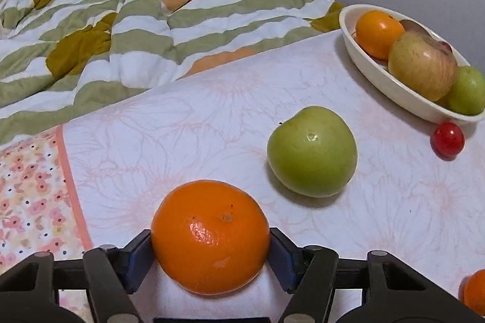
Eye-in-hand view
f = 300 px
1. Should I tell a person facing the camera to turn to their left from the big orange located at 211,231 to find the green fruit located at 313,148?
Yes
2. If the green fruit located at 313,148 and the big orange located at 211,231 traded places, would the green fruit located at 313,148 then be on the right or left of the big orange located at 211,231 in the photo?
Left
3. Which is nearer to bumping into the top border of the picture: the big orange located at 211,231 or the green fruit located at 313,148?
The green fruit
